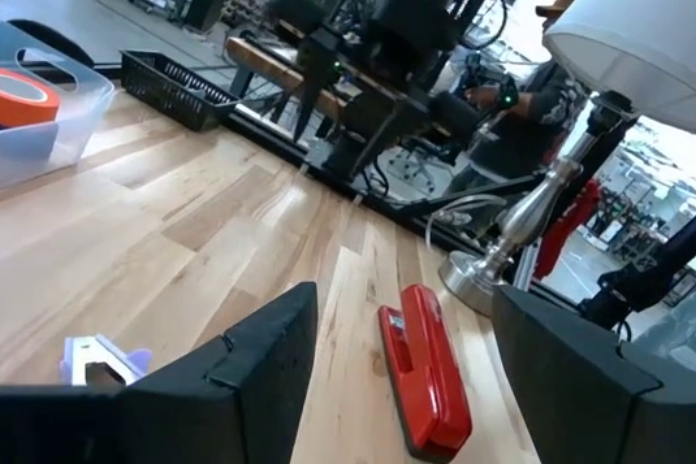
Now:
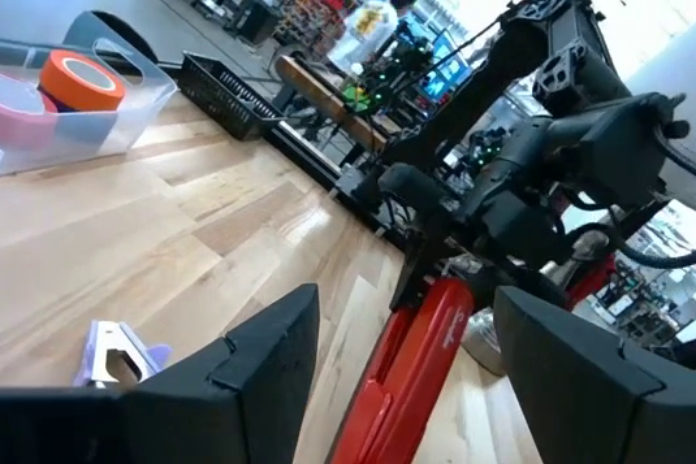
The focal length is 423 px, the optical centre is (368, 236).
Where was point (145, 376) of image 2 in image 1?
[130, 381]
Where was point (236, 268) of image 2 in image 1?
[212, 260]
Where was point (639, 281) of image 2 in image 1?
[626, 204]
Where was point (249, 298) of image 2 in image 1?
[230, 288]
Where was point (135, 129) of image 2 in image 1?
[81, 137]
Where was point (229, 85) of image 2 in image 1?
[176, 76]
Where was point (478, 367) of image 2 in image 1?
[475, 314]
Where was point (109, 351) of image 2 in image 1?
[88, 365]
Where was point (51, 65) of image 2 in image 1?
out of view
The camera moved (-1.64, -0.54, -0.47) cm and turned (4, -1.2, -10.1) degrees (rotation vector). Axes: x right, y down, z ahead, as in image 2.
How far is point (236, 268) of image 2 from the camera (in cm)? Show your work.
Match in image 1: (212, 260)
Lens distortion: small
Corrected for the turn = (212, 260) rotated by (-4, 1.2, 10.1) degrees = (217, 262)
Shift in x = 217 - 236 = -19 px
Pixels from centre = 217 - 368 = -151 px
Depth = (focal length * move right - pixels from centre * move ahead) / shift = (423 * (-1.64) - (-151) * (-0.47)) / (-19) = (-693.72 - 70.97) / (-19) = -764.69 / (-19) = 40.2 cm
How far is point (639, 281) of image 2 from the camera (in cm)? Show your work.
Match in image 1: (626, 204)
Lens distortion: small
Corrected for the turn = (626, 204) rotated by (-4, 1.2, 10.1) degrees = (638, 280)
Shift in x = 638 - 639 = -1 px, too small to triangulate
Estimated depth: about 406.3 cm
